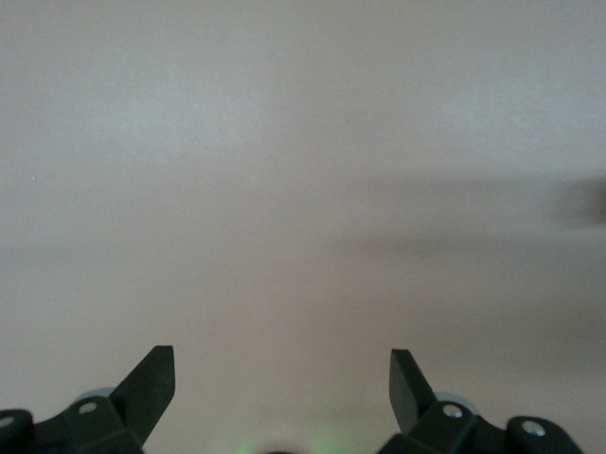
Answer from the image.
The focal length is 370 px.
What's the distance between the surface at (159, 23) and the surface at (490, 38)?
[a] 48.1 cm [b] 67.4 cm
[a] 48.1 cm
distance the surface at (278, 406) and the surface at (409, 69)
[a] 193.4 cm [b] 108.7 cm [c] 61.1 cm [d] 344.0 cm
[c] 61.1 cm
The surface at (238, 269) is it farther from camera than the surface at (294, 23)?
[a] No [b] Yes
[b] Yes
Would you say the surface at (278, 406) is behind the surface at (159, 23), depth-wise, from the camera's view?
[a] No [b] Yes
[b] Yes
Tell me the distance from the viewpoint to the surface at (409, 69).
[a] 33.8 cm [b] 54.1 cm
[b] 54.1 cm
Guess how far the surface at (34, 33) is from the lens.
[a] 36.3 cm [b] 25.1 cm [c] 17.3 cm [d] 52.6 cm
[d] 52.6 cm
